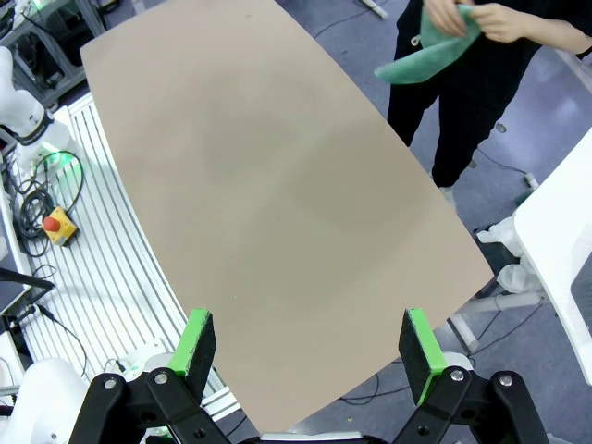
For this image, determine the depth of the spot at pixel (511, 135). 182.4cm
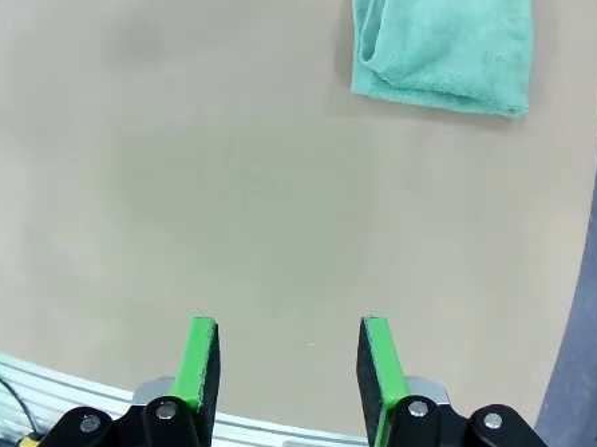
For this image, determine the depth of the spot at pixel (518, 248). 46.3cm
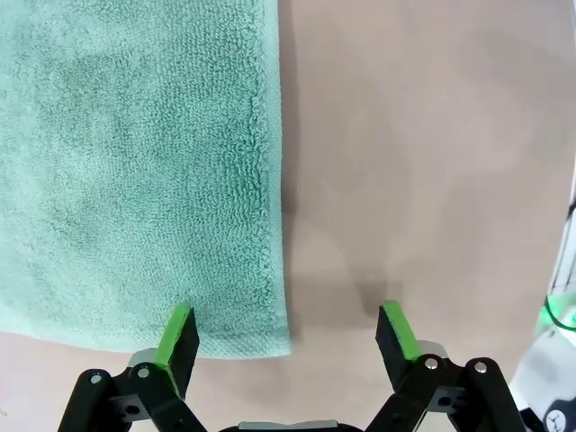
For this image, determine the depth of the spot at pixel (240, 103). 11.8cm
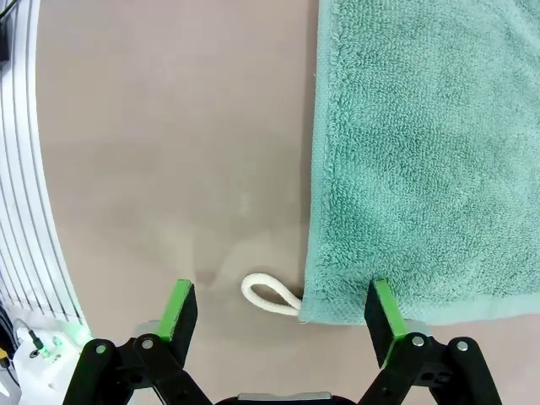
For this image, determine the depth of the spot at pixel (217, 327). 16.5cm
